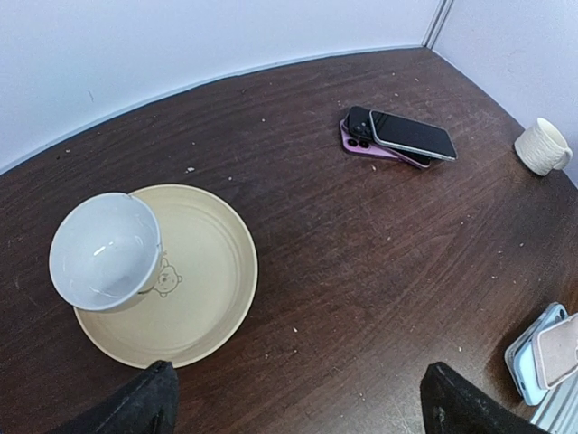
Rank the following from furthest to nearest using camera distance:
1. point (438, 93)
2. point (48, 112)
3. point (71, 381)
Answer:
point (438, 93) → point (48, 112) → point (71, 381)

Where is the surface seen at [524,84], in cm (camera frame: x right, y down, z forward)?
(59.3, -36.8, 58.1)

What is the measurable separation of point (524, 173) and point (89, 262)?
0.722 m

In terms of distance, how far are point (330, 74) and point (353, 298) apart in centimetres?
42.9

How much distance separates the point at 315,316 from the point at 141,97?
446mm

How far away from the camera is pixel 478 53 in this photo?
2.131 ft

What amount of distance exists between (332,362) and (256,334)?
0.081 meters

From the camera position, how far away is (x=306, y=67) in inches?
21.18

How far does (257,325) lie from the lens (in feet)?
0.946

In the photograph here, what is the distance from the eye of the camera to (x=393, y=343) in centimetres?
29.6

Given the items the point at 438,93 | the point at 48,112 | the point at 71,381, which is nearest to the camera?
the point at 71,381

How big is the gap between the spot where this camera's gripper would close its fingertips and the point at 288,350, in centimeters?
19.9

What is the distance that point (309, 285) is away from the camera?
31.7 centimetres

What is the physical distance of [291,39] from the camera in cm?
52.2

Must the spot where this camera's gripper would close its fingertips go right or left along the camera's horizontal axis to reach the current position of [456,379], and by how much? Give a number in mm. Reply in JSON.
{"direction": "right", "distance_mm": 47}

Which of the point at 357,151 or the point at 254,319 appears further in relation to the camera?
the point at 357,151

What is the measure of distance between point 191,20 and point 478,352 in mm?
618

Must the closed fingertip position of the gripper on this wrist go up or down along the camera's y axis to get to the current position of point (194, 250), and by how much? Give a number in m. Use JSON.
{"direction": "up", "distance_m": 0.026}

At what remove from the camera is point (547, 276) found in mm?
370

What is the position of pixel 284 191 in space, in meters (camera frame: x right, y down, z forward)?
(-0.016, -0.043, 0.375)

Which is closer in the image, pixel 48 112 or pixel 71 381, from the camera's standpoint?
pixel 71 381

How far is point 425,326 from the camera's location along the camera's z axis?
0.309 metres

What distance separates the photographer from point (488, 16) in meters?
0.564

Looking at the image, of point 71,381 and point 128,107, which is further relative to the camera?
point 128,107

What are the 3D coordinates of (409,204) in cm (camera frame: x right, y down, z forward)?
(15.4, -2.9, 39.5)

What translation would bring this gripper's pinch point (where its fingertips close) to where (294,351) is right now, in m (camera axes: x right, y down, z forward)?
(-0.003, 0.069, 0.187)

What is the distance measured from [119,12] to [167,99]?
169 millimetres
